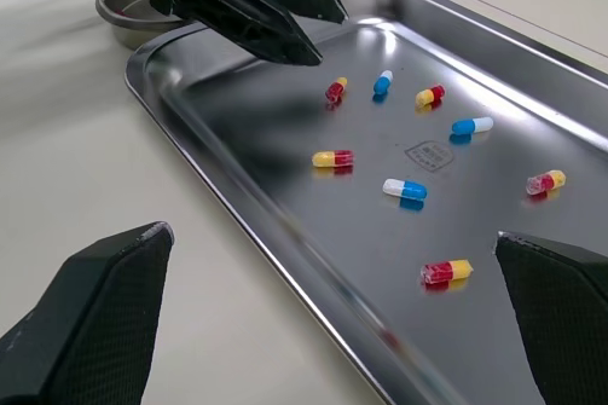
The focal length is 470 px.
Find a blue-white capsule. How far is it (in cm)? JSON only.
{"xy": [412, 190], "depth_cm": 21.5}
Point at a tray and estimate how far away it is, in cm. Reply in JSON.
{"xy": [441, 353], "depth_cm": 16.7}
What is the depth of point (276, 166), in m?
0.236
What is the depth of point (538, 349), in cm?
8.5
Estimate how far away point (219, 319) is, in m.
0.179
